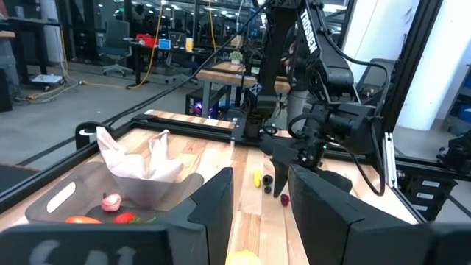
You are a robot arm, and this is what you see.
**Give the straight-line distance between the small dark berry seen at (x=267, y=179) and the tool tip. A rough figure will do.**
43 cm

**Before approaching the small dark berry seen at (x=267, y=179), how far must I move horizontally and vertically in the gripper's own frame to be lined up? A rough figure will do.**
right: 5 cm, down: 22 cm

